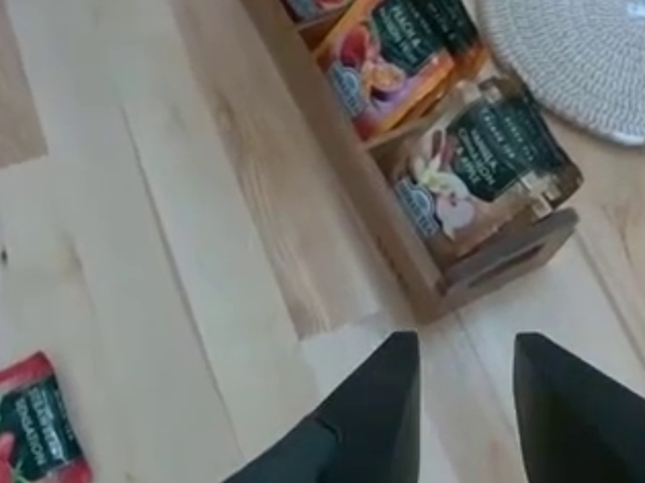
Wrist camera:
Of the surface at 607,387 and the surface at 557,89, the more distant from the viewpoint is the surface at 557,89.
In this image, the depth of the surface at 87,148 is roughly 37.5 centimeters.
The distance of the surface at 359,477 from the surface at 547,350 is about 4.5 centimeters.
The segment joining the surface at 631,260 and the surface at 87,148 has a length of 30.0 centimeters.
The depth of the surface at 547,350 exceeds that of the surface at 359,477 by 3.3 centimeters.
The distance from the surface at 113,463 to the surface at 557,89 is 30.4 centimeters.
